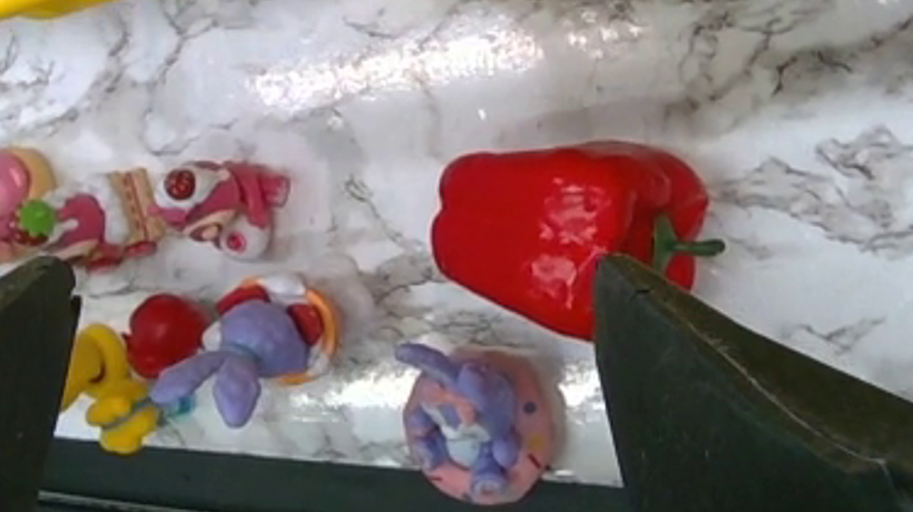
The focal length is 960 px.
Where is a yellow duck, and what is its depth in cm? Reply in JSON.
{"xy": [125, 415], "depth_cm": 43.1}
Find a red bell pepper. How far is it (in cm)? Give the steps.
Location: (526, 223)
Opposite edges: (436, 255), (696, 229)
Size in the image = sqrt((696 - 436)^2 + (255 - 229)^2) = 261 px
Physical size ≈ 9.3 cm
Depth = focal length * physical size / size in the image = 960 * 9.3 / 261 = 34.2 cm
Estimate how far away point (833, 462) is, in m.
0.072
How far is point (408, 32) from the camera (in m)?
0.413
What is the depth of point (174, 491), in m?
0.485
